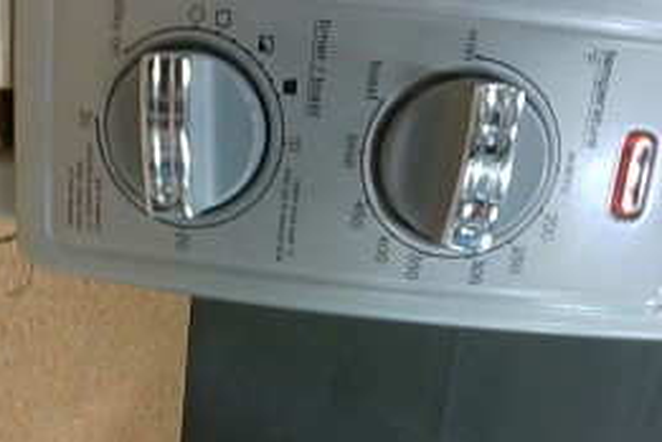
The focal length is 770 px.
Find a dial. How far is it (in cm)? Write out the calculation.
Location: (462, 156)
Edge pixels: (375, 153), (547, 175)
Size in pixels = √((547 − 375)² + (175 − 153)²) = 173 px
Actual size ≈ 3.7 cm
Depth = focal length × actual size ÷ size in pixels = 770 × 3.7 ÷ 173 = 16.5 cm
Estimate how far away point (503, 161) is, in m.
0.151
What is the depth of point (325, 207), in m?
0.177
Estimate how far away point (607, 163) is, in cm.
17.3
